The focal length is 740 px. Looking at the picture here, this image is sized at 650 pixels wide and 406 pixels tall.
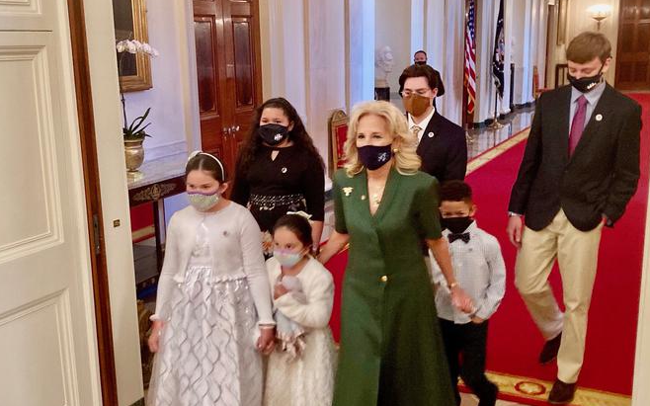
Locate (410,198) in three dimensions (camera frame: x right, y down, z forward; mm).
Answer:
(288, -16, 2522)

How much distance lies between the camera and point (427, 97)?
11.0 ft

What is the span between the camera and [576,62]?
3233 millimetres

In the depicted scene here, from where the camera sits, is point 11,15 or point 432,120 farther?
point 432,120

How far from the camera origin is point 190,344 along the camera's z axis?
2.77 metres

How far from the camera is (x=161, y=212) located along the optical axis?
5.70 m

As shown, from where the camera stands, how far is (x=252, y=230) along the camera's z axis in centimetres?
278

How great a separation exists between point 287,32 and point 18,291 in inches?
200

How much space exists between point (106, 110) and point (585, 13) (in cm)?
2005

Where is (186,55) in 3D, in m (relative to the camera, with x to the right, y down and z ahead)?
(-1.10, -1.17, 5.89)

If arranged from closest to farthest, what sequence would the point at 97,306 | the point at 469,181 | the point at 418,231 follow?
the point at 418,231
the point at 97,306
the point at 469,181

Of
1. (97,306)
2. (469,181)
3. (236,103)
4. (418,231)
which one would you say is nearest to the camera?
(418,231)

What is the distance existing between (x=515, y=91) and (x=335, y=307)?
1449 cm

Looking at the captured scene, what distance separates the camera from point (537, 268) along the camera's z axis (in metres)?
3.55

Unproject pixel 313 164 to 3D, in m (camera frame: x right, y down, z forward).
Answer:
(-0.05, -0.17, 3.36)

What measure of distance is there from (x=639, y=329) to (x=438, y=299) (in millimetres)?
1061

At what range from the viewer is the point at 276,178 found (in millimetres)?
3324

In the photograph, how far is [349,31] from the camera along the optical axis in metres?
8.66

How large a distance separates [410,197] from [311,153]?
94cm

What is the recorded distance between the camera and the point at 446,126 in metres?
3.36

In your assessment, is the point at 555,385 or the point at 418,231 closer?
the point at 418,231

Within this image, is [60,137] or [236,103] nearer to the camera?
[60,137]

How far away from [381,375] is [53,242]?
1382mm
